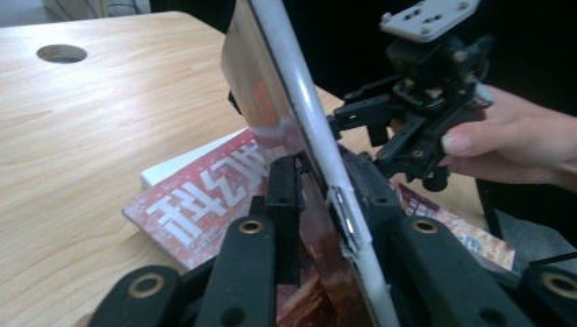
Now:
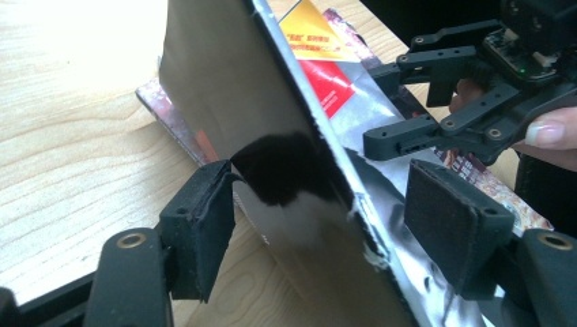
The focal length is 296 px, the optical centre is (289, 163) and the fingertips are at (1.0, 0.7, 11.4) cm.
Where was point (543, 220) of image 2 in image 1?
[504, 244]
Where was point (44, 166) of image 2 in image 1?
[52, 287]
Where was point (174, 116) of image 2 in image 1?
[153, 224]
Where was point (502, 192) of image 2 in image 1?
[459, 226]
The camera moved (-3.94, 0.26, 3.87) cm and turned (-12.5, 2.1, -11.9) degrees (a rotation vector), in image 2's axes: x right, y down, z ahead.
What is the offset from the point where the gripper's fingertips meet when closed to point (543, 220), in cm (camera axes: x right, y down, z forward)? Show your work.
Same point in image 1: (504, 244)
Lens distortion: small
With the camera's turn undone = (504, 244) rotated by (12.5, -2.1, 11.9) degrees = (465, 215)
Parallax in x = 465 - 543 = -78 px
Pixels from centre = 465 - 289 = 176 px
Depth = (focal length * move right - pixels from centre * move ahead) / parallax = (296 * (-3.94) - 176 * 3.87) / (-78) = (-1166.24 - 681.12) / (-78) = -1847.36 / (-78) = 23.7 cm
Right of the camera ~ 20.6 cm
Down from the camera ~ 4.6 cm
From the fingertips = (right, down, depth) - fingertips = (20.6, 4.6, 23.7) - (1.0, 0.7, 11.4) = (19.6, 3.9, 12.3) cm
Between the fingers? no
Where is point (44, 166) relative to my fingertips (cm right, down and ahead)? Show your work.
Same point in image 1: (52, 287)
Lens distortion: small
With the camera's turn undone = (52, 287) rotated by (12.5, -2.1, 11.9) degrees = (32, 169)
Parallax in x = 32 - 44 = -12 px
Pixels from centre = 32 - 289 = -257 px
Depth = (focal length * move right - pixels from centre * move ahead) / parallax = (296 * (-3.94) - (-257) * 3.87) / (-12) = (-1166.24 - (-994.59)) / (-12) = -171.65 / (-12) = 14.3 cm
Right of the camera = (x - centre x) * depth / focal length = (44 - 289) * 14.3 / 296 = -11.8 cm
Down from the camera = (y - centre y) * depth / focal length = (166 - 163) * 14.3 / 296 = 0.1 cm
From the fingertips = (right, down, depth) - fingertips = (-11.8, 0.1, 14.3) - (1.0, 0.7, 11.4) = (-12.8, -0.6, 2.9) cm
Between the fingers? no
